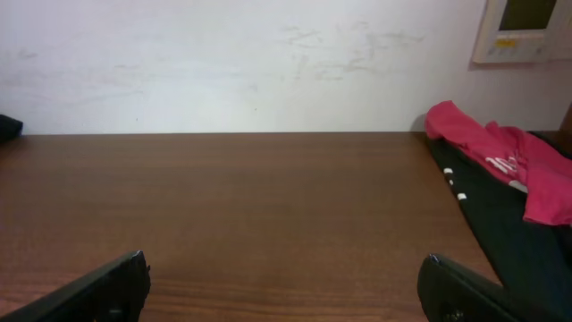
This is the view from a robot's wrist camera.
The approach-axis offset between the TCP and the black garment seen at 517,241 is 18.8 centimetres.
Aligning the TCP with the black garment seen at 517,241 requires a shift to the right.
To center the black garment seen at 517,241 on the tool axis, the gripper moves 26.4 centimetres to the right and 14.9 centimetres down.
